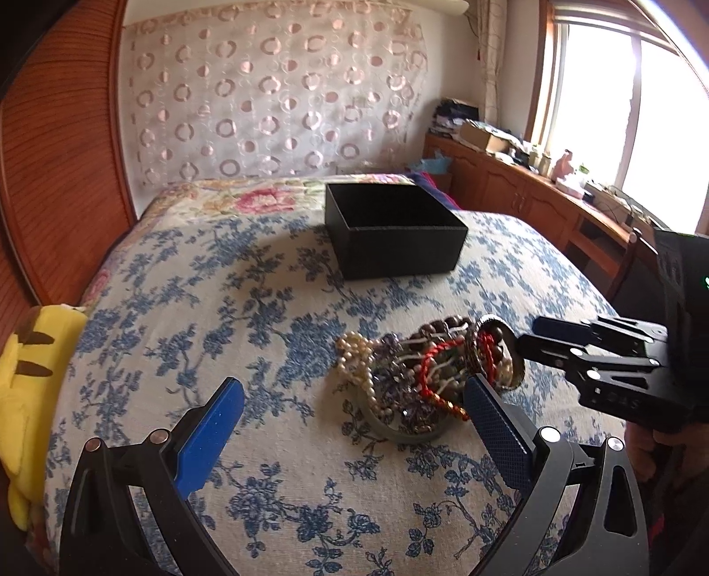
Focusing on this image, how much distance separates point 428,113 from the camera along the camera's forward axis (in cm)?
181.6

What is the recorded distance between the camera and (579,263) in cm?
113.1

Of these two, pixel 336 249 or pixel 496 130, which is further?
pixel 496 130

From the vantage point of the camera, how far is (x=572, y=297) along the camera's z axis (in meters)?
0.287

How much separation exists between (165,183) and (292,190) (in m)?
1.306

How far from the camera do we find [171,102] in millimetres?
1204

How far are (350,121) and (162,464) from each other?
2208 mm

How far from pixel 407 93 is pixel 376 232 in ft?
7.072

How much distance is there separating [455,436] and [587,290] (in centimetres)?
34.4

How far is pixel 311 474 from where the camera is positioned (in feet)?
0.439

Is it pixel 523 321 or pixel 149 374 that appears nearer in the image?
pixel 149 374

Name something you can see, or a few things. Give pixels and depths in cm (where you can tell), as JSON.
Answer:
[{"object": "wooden cabinet", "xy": [531, 200], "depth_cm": 120.0}, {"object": "yellow plush toy", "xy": [27, 355]}, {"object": "open black box", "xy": [394, 235], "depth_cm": 23.7}]

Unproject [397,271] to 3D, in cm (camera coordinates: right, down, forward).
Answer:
(4.3, -3.0, 27.0)

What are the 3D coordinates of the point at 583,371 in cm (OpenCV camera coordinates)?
(13.3, 4.1, 11.3)

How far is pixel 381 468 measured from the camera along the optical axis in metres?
0.140

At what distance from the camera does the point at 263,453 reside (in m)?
0.139

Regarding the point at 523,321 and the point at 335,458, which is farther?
the point at 523,321

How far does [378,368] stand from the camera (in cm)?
17.4
